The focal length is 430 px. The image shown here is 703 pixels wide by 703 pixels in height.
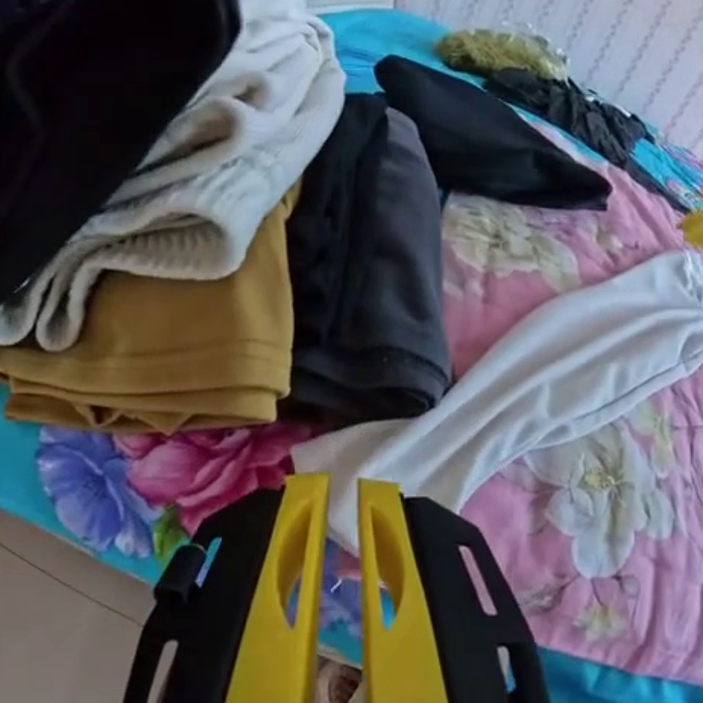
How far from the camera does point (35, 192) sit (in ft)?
0.749

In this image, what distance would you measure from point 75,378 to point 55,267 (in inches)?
3.64

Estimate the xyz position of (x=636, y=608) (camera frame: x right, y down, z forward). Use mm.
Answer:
(291, 233, 317)

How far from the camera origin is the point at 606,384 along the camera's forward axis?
450 mm

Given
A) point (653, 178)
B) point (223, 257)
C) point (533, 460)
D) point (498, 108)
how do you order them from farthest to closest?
point (653, 178) → point (498, 108) → point (533, 460) → point (223, 257)

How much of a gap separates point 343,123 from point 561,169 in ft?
1.367

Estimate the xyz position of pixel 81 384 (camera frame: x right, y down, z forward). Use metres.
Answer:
(-0.211, 0.015, 0.300)

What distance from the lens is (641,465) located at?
1.308 feet

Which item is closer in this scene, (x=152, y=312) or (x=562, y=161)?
(x=152, y=312)

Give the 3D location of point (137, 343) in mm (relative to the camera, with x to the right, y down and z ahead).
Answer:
(-162, -12, 309)

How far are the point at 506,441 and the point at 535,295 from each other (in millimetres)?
231

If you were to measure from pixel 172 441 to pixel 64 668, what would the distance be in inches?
36.90

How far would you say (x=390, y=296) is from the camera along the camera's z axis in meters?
0.372

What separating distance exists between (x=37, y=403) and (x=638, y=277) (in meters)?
0.848

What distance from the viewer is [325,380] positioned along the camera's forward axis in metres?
0.338

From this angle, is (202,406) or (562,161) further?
(562,161)

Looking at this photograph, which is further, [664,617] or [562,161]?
[562,161]

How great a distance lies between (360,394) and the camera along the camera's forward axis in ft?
1.116

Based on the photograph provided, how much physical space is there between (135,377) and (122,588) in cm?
91.1

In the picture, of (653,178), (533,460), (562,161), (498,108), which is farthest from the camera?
(653,178)

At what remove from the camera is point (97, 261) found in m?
0.287

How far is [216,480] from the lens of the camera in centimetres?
34.7

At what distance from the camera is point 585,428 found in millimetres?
406
